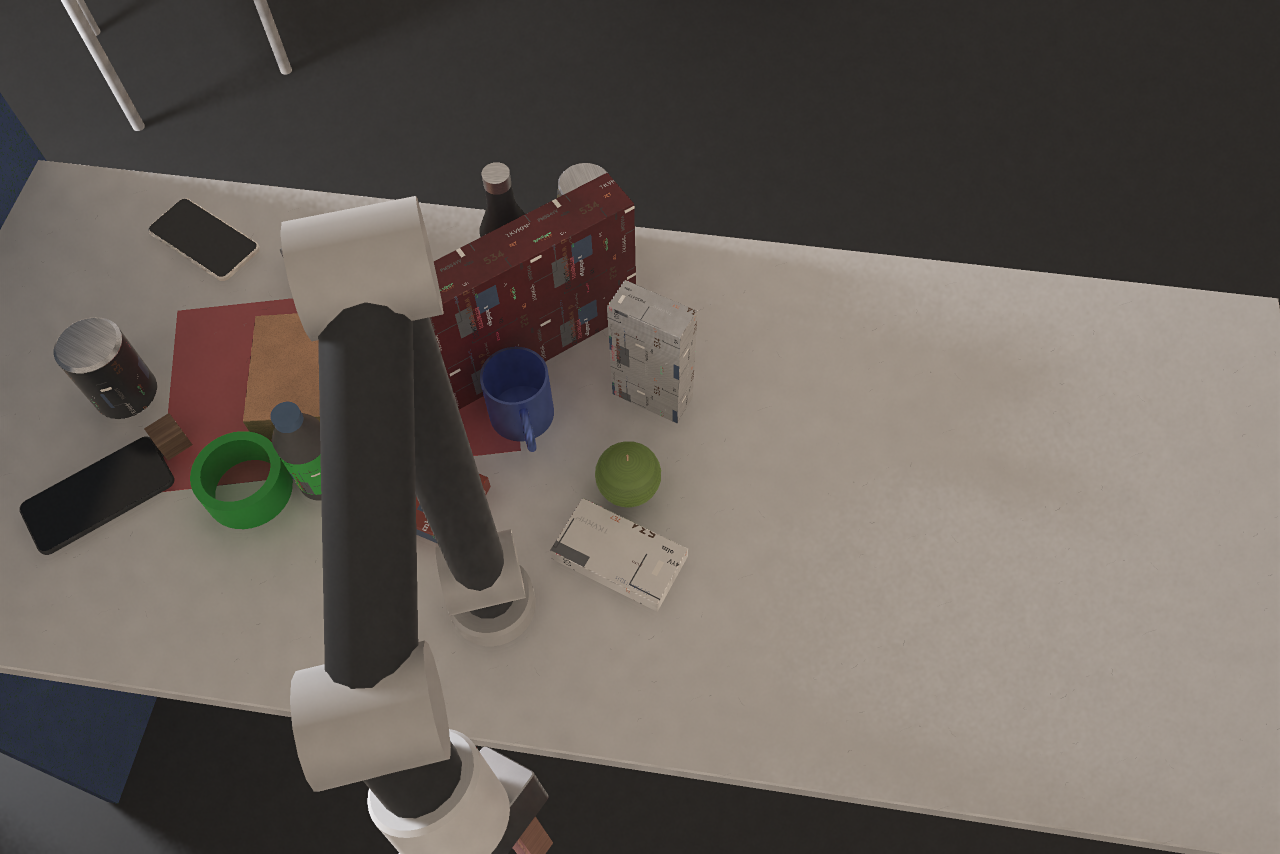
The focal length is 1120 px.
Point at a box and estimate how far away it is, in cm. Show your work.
Position in the image: (619, 554)
Endpoints: (565, 526), (673, 581)
Span in the image = sqrt((673 - 565)^2 + (581 - 526)^2) = 121 px
Real span ≈ 13.3 cm
Distance = focal length * real span / span in the image = 1120 * 13.3 / 121 = 123.1 cm
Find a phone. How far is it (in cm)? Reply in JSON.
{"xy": [96, 495], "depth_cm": 125.9}
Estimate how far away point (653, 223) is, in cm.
256.4
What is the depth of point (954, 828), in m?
1.912
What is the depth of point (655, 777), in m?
1.959
